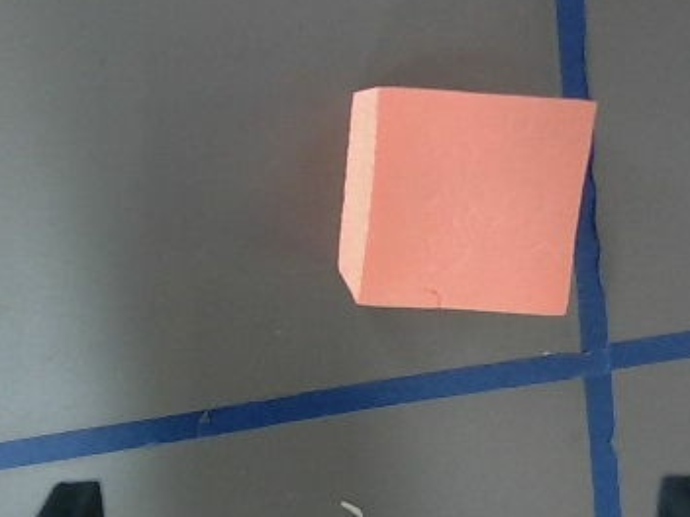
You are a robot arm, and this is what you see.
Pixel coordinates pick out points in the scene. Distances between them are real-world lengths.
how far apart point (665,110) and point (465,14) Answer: 7.7 cm.
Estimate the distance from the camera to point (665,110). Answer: 31.9 cm.
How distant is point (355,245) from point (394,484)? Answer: 10.2 cm.
